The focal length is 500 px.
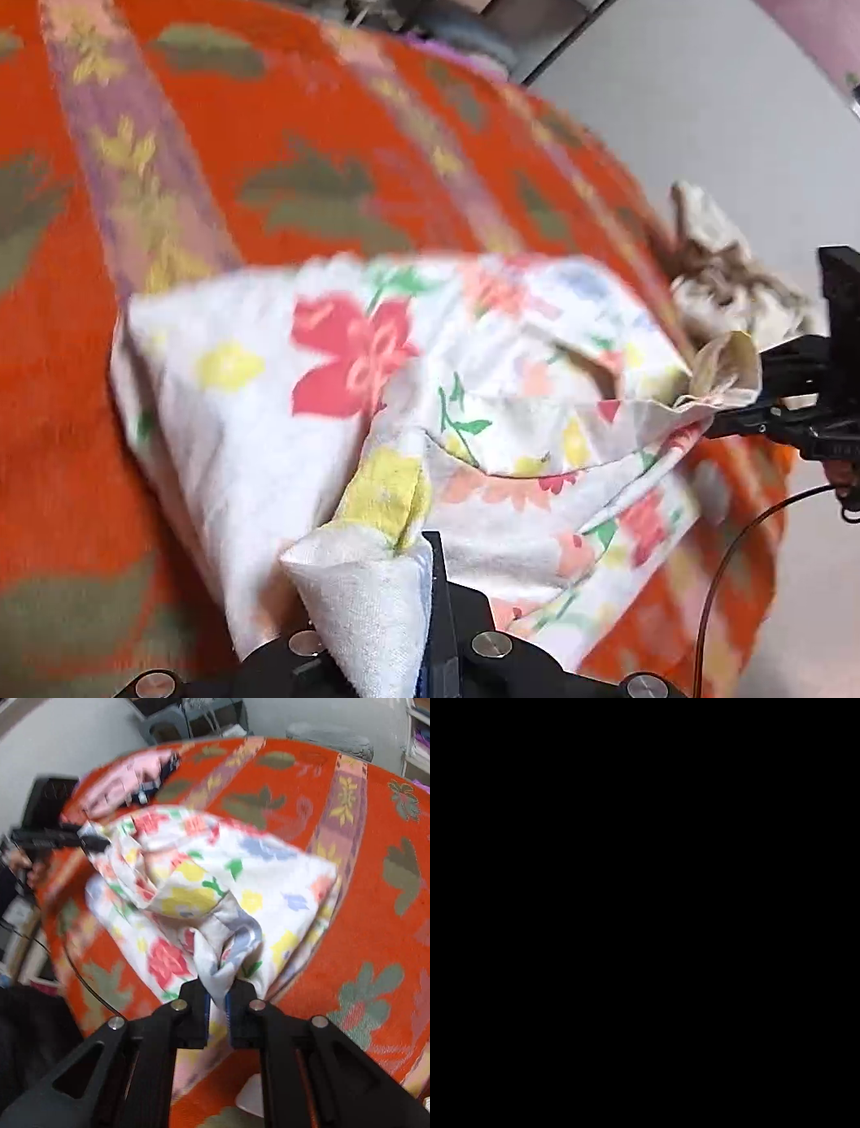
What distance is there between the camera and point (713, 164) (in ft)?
3.587

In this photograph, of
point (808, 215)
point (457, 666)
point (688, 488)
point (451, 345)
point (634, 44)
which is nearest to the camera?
point (457, 666)

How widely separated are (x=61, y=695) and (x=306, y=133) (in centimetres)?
29.4

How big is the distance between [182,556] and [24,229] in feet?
0.457

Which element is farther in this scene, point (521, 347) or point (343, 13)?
point (343, 13)

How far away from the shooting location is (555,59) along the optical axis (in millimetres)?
1312

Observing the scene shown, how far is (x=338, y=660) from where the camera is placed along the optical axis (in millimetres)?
68

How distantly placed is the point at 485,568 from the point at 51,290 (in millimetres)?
180

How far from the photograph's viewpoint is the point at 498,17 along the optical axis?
4.533 feet

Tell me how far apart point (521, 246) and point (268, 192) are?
18.7 cm

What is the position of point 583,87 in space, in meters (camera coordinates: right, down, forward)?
(0.449, -0.776, 1.279)

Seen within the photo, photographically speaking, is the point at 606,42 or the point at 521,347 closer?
the point at 521,347

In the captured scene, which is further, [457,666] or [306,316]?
[306,316]

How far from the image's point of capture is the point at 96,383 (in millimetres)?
138

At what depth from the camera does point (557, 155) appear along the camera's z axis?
0.533 m

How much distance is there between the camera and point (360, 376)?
0.537ft

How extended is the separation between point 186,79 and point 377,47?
22.7 cm

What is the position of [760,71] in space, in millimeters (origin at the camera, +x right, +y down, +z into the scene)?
(844, -747, 935)

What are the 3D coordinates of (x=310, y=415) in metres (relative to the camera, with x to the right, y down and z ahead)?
(-0.035, 0.020, 0.146)

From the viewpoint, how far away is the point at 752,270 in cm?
52.6

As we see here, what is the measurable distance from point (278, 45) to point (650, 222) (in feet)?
1.780

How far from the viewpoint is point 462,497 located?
158mm

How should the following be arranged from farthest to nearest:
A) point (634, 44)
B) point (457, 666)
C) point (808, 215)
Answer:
point (634, 44), point (808, 215), point (457, 666)
